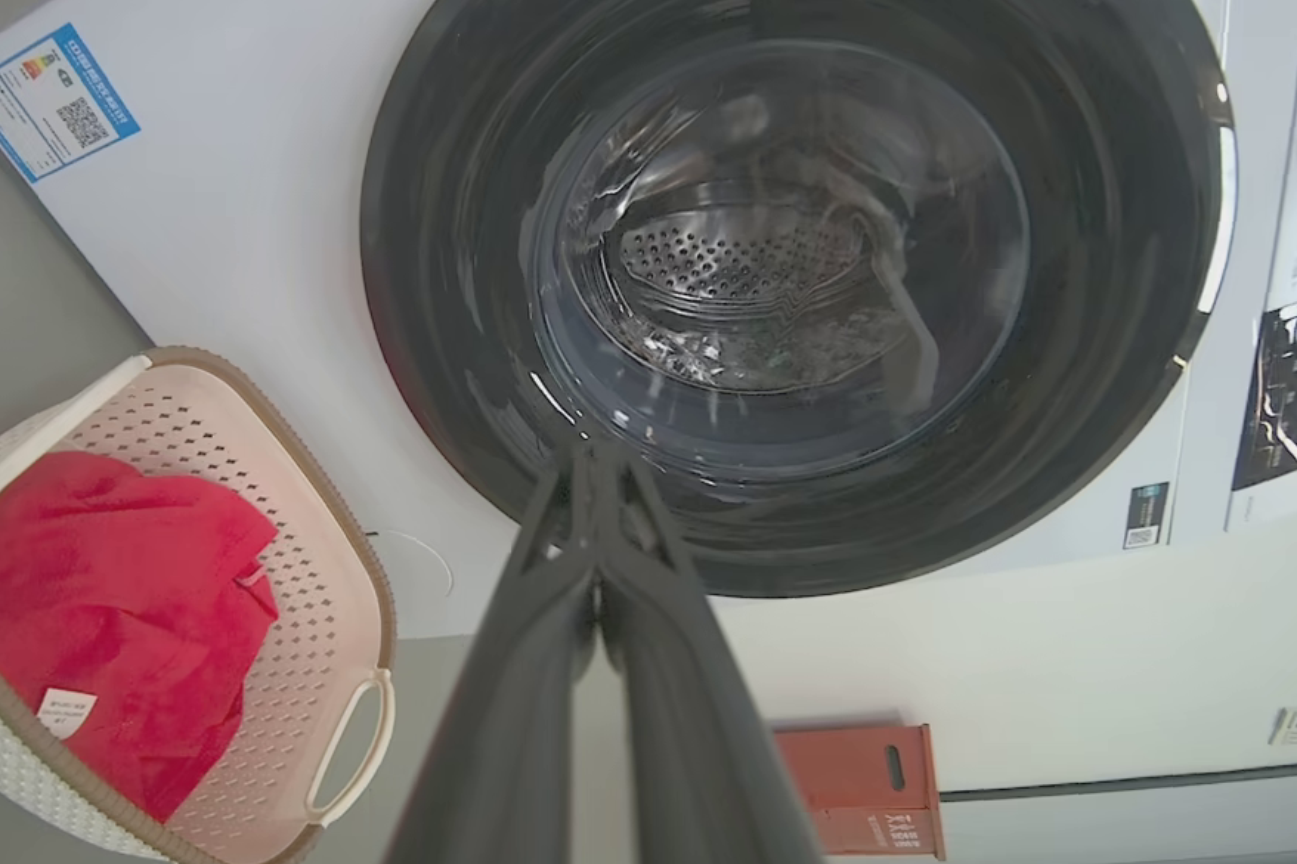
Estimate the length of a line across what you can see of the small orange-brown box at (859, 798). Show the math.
True span ≈ 26.7 cm
Opposite edges: (855, 724), (863, 855)
Apparent span = √((863 - 855)² + (855 - 724)²) = 131 px
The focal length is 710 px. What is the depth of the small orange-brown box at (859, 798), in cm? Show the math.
Depth = focal length × true span / apparent span = 710 × 26.7 / 131 = 144.7 cm
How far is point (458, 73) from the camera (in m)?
0.367
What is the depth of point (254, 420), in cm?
46.8
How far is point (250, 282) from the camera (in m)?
0.490
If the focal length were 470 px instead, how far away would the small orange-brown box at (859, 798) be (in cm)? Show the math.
Depth = focal length × true span / apparent span = 470 × 26.7 / 131 = 95.8 cm
